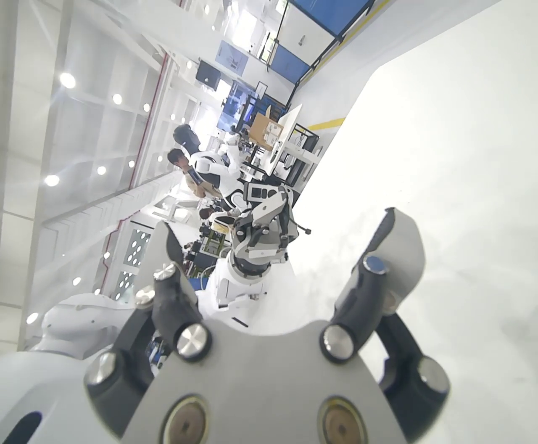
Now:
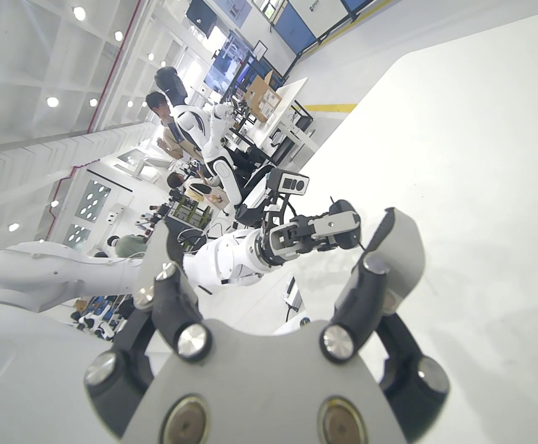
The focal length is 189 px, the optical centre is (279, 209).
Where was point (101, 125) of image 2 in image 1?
[138, 181]
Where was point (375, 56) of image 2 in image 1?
[367, 67]
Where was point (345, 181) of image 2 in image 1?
[340, 197]
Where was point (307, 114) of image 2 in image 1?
[312, 134]
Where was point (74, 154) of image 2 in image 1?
[119, 209]
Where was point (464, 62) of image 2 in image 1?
[427, 65]
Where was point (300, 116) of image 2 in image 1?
[306, 137]
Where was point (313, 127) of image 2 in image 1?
[321, 144]
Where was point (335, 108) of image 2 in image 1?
[338, 123]
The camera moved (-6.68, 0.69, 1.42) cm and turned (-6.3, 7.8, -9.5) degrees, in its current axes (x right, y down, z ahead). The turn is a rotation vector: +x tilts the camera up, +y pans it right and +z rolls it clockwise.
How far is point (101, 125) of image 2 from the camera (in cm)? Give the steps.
Match in image 1: (138, 181)
Lens distortion: small
Corrected for the turn = (138, 181) rotated by (6.3, -7.8, 9.5) degrees = (97, 125)
Disparity in x = 97 − 101 = -4 px, too small to triangulate
Estimated depth ≈ 427.9 cm
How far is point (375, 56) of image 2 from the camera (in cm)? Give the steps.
Match in image 1: (367, 67)
Lens distortion: small
Corrected for the turn = (367, 67) rotated by (6.3, -7.8, 9.5) degrees = (368, 58)
Disparity in x = 368 − 375 = -7 px, too small to triangulate
Estimated depth ≈ 186.2 cm
